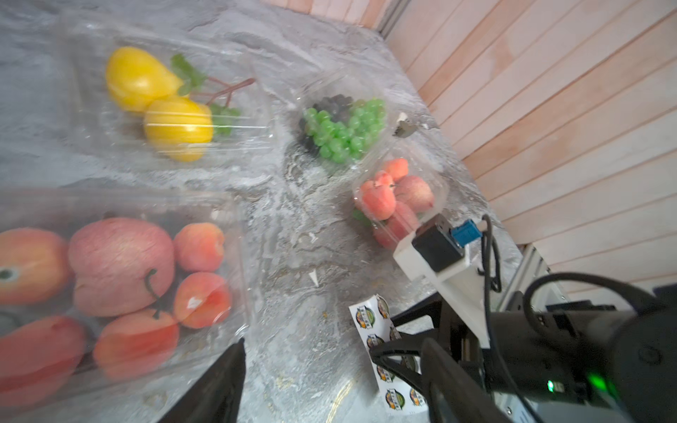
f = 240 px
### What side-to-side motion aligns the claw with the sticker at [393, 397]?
Around 63 millimetres right.

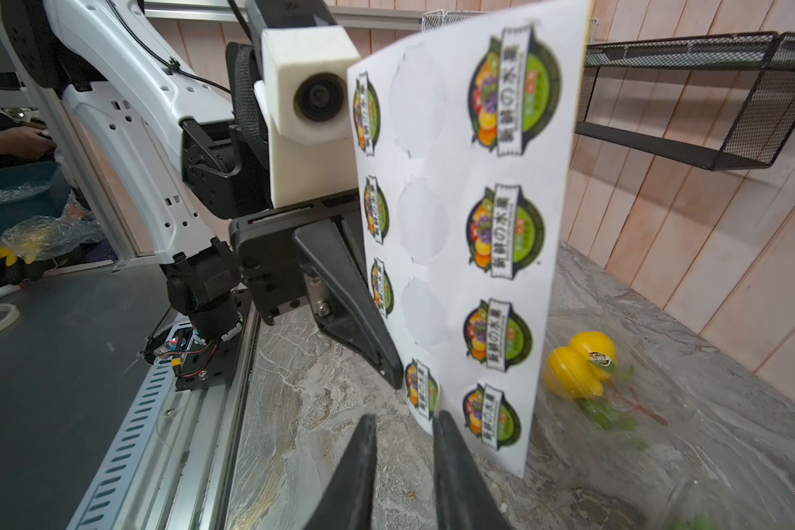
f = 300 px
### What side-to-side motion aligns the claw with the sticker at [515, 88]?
Around 21 millimetres right.

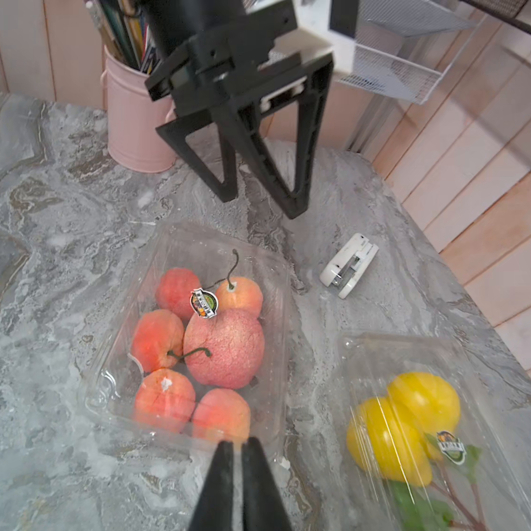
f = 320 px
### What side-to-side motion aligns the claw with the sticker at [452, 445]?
Around 154 millimetres right.

